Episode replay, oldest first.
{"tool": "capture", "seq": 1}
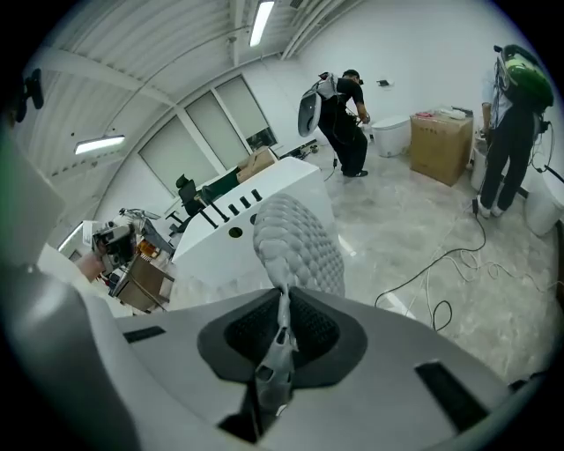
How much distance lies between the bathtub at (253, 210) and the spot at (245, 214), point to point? The real-world distance between the bathtub at (253, 210) and the spot at (245, 214) is approximately 6.4cm.
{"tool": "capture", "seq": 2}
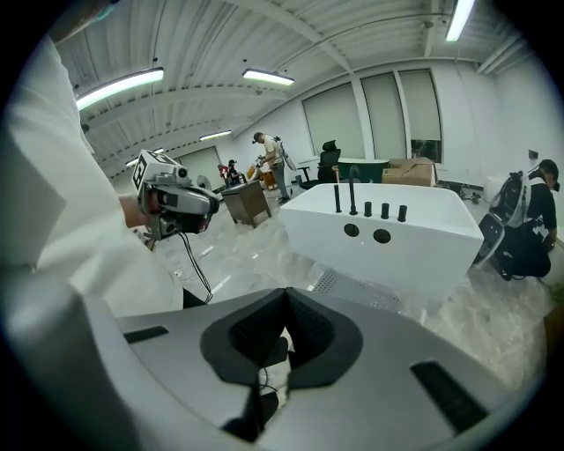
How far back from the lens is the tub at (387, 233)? The distance from the camera to the tub at (387, 233) is 66.3cm.
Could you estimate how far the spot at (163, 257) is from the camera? The spot at (163, 257) is at a depth of 231.5cm.
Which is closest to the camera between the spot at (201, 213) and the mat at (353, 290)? From the camera's viewpoint, the closer of the spot at (201, 213) and the mat at (353, 290) is the spot at (201, 213).
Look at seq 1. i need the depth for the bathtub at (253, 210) From where the picture was taken, the bathtub at (253, 210) is about 94.6cm away.
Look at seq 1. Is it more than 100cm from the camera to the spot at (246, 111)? yes
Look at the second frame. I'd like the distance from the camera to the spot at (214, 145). The depth of the spot at (214, 145) is 500.0cm.
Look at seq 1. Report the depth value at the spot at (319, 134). The range from the camera to the spot at (319, 134) is 282.1cm.
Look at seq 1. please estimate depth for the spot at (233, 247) From where the picture was taken, the spot at (233, 247) is about 107.7cm away.
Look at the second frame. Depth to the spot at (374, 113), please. Along the camera's viewing axis, the spot at (374, 113) is 224.3cm out.
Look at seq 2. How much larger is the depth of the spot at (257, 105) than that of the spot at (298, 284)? Seen from the camera, the spot at (257, 105) lies further off than the spot at (298, 284) by about 215.6cm.
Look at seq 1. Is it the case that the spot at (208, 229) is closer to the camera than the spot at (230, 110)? yes
